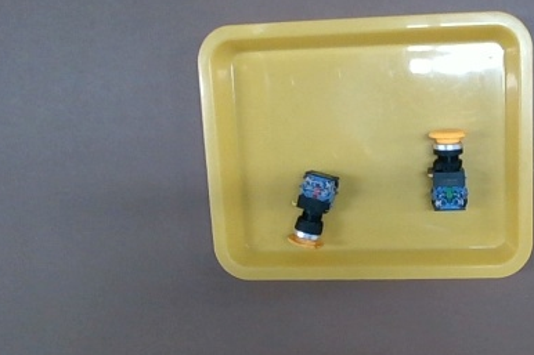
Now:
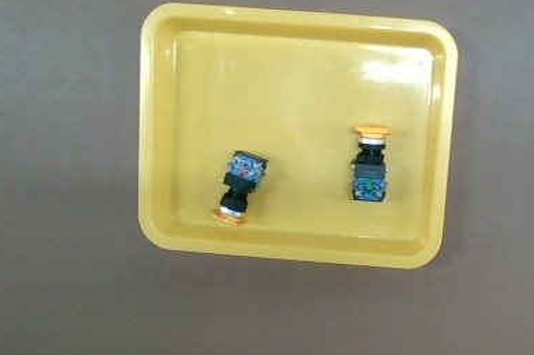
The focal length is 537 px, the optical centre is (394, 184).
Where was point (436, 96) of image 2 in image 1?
[512, 91]
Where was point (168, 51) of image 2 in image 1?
[223, 75]
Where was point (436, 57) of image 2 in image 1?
[508, 49]
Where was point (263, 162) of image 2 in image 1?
[335, 180]
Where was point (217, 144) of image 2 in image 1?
[285, 165]
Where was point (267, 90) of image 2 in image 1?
[331, 104]
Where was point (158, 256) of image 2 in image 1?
[237, 286]
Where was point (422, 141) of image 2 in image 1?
[500, 141]
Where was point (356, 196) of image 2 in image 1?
[436, 207]
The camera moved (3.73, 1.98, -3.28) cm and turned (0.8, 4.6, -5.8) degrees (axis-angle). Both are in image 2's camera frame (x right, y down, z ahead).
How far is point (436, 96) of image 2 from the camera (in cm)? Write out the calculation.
Match in image 1: (512, 91)
Lens distortion: small
With the camera's turn undone = (512, 91) rotated by (-0.8, -4.6, 5.8) degrees = (476, 110)
Parallax in x = 476 - 436 = 40 px
Pixels from centre = 476 - 394 = 82 px
Depth = (focal length · move right - pixels from centre · move ahead) / parallax = (537 · 3.73 - 82 · (-3.28)) / 40 = (2003.01 - (-268.96)) / 40 = 2271.97 / 40 = 56.8 cm
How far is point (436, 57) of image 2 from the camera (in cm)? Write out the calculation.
Match in image 1: (508, 49)
Lens distortion: small
With the camera's turn undone = (508, 49) rotated by (-0.8, -4.6, 5.8) degrees = (476, 69)
Parallax in x = 476 - 436 = 40 px
Pixels from centre = 476 - 394 = 82 px
Depth = (focal length · move right - pixels from centre · move ahead) / parallax = (537 · 3.73 - 82 · (-3.28)) / 40 = (2003.01 - (-268.96)) / 40 = 2271.97 / 40 = 56.8 cm
